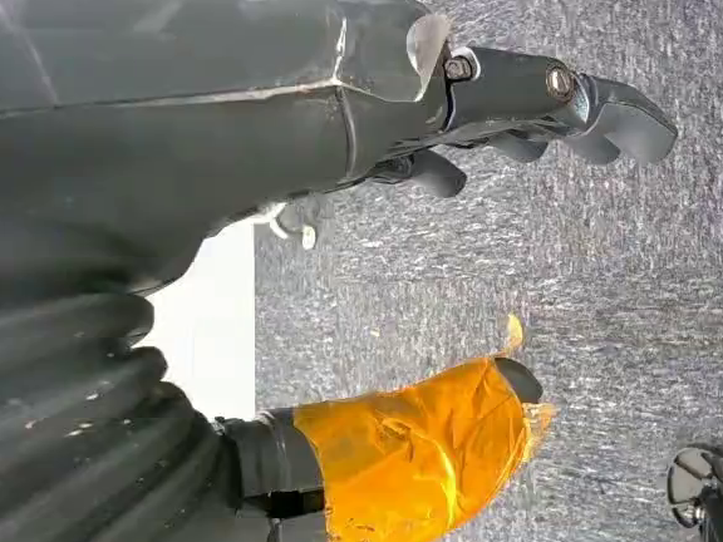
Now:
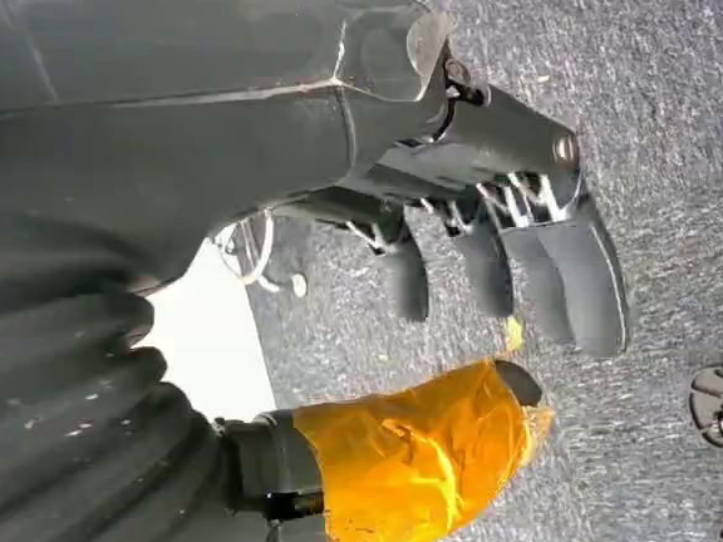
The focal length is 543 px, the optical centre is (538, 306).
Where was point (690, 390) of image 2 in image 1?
[672, 464]
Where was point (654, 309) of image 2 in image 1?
[658, 373]
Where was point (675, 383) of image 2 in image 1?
[659, 450]
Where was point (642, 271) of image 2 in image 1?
[655, 333]
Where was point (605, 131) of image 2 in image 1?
[657, 184]
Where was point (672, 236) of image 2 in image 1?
[695, 308]
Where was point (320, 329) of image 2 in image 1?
[319, 286]
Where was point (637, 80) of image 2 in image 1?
[703, 144]
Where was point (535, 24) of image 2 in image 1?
[615, 56]
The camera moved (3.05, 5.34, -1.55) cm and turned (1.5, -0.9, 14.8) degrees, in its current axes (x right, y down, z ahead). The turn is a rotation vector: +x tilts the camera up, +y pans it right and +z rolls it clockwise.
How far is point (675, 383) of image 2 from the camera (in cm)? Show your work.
Match in image 1: (659, 450)
Lens distortion: small
With the camera's turn undone = (659, 450) rotated by (-1.5, 0.9, -14.8) degrees = (704, 429)
Shift in y = 429 − 383 = 46 px
Pixels from centre = 429 − 306 = 123 px
Depth = (focal length × move down − pixels from centre × move ahead) / shift = (543 × 5.34 − 123 × (-1.55)) / 46 = (2899.62 − (-190.65)) / 46 = 3090.27 / 46 = 67.2 cm
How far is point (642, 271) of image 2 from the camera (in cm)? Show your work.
Match in image 1: (655, 333)
Lens distortion: small
With the camera's turn undone = (655, 333) rotated by (-1.5, 0.9, -14.8) degrees = (669, 315)
Shift in y = 315 − 271 = 44 px
Pixels from centre = 315 − 306 = 9 px
Depth = (focal length × move down − pixels from centre × move ahead) / shift = (543 × 5.34 − 9 × (-1.55)) / 44 = (2899.62 − (-13.95)) / 44 = 2913.57 / 44 = 66.2 cm
